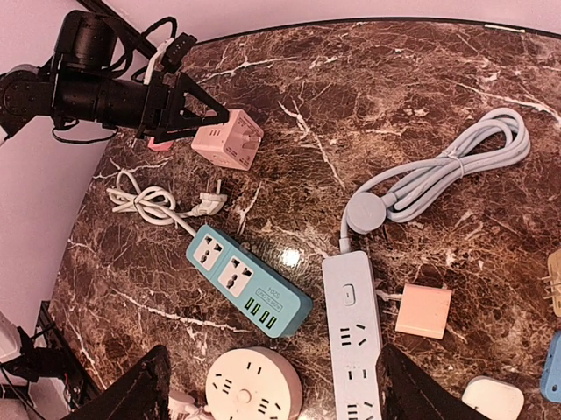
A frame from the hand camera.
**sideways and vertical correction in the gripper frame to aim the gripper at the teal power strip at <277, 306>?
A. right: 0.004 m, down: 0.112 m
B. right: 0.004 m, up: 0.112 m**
A. right: 0.004 m, down: 0.112 m

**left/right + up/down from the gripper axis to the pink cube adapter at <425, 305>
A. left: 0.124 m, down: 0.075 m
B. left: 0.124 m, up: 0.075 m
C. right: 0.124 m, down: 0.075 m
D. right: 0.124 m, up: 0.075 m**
C. right: 0.124 m, down: 0.075 m

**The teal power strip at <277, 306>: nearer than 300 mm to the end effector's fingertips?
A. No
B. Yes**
B. Yes

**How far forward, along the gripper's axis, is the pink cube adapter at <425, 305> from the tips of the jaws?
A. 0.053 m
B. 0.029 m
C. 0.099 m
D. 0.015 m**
C. 0.099 m

